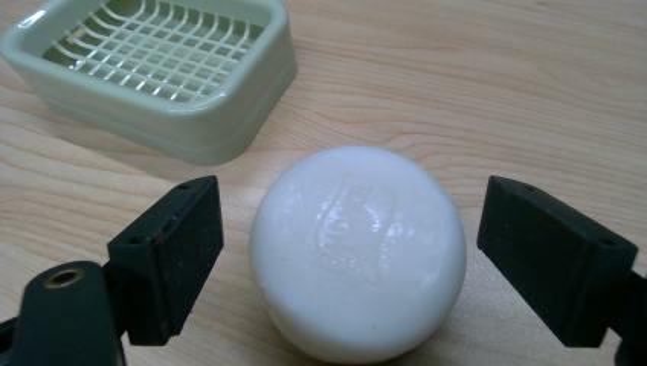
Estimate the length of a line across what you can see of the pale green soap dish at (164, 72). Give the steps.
Actual size: about 12.3 cm
Edges: (28, 83), (290, 83)
Size in the image = 290 - 28 = 262 px
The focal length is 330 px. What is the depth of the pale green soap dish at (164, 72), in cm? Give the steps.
Distance from the camera = focal length * actual size / size in the image = 330 * 12.3 / 262 = 15.5 cm
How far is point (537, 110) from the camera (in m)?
0.164
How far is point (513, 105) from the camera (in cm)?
16.6
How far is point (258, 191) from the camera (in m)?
0.145
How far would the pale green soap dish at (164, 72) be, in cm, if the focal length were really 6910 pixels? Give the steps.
Distance from the camera = focal length * actual size / size in the image = 6910 * 12.3 / 262 = 324.4 cm
